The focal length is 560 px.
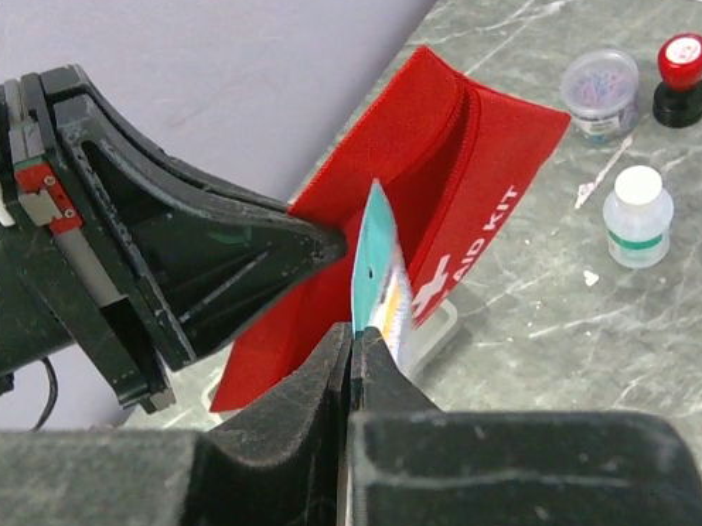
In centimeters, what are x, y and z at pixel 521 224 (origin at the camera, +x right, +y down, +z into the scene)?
(15.3, -3.5, 49.2)

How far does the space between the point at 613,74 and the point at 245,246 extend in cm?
37.9

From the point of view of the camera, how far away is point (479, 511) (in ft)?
0.10

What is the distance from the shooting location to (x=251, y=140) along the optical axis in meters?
0.59

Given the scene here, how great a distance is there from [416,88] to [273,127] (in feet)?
1.40

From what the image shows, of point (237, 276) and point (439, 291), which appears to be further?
point (439, 291)

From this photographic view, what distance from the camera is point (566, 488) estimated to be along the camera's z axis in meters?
0.03

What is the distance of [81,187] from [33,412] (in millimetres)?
539

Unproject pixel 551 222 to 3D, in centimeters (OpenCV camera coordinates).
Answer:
(17.6, -3.5, 48.0)

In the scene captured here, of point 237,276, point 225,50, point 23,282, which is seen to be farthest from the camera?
point 225,50

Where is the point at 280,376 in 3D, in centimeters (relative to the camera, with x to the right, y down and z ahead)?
(-3.2, 5.3, 25.9)

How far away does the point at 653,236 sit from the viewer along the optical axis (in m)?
0.38

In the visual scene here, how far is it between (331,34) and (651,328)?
1.392ft

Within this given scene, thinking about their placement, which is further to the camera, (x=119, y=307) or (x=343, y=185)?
(x=343, y=185)

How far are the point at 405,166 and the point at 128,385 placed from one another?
123mm

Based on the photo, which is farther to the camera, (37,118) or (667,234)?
(667,234)

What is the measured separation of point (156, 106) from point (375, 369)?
1.528 feet

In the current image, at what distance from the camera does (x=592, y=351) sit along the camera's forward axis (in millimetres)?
428

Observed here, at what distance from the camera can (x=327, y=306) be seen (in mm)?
256

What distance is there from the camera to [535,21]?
0.56 meters

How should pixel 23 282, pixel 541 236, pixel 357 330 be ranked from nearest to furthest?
pixel 357 330 → pixel 23 282 → pixel 541 236

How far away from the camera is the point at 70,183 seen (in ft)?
0.47

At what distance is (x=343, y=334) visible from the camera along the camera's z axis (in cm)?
13.3
